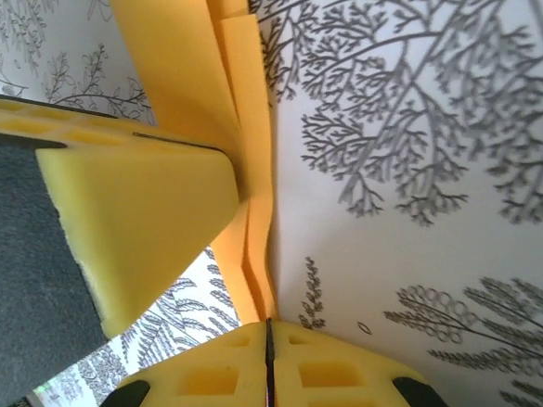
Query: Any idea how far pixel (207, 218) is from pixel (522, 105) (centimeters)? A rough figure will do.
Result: Roughly 6 cm.
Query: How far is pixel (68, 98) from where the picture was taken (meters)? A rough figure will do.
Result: Pixel (68, 98) sits about 0.13 m away.
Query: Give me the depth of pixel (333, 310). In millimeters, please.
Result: Its depth is about 81 mm.
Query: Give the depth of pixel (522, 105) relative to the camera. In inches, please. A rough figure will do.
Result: It's about 2 in away.
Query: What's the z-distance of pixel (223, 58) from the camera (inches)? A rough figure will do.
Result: Its depth is about 3 in.
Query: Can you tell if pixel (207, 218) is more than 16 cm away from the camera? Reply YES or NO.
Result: NO.
